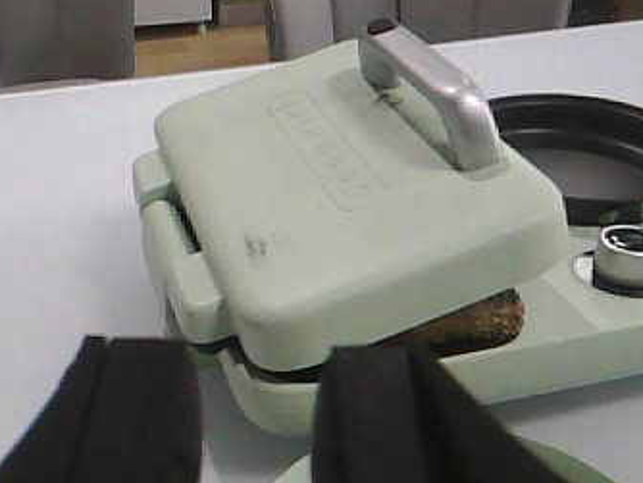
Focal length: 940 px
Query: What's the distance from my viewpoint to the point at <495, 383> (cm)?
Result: 47
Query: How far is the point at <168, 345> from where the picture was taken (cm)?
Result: 11
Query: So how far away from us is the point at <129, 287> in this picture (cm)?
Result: 61
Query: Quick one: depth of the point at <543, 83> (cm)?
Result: 93
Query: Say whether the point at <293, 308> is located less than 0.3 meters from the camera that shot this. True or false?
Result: False
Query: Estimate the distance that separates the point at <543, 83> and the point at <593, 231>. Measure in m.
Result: 0.41
